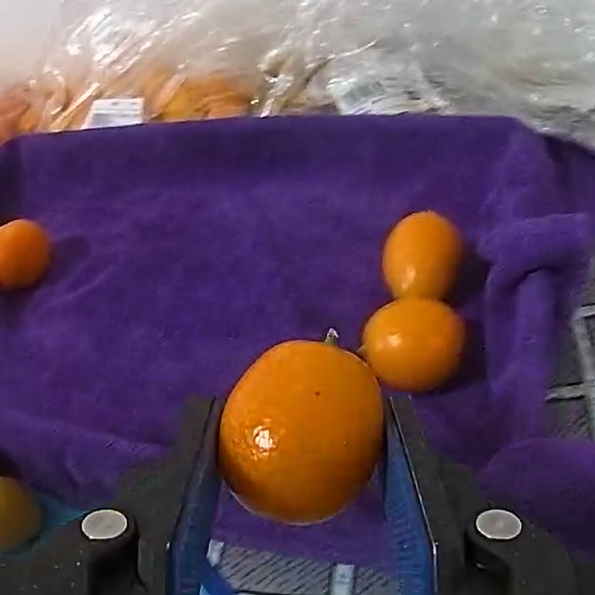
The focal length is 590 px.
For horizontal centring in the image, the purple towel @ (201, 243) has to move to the right.
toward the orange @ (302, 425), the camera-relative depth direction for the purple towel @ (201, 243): closer
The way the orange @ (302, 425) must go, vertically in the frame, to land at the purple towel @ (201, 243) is up.
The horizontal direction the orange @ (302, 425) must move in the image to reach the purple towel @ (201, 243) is left.
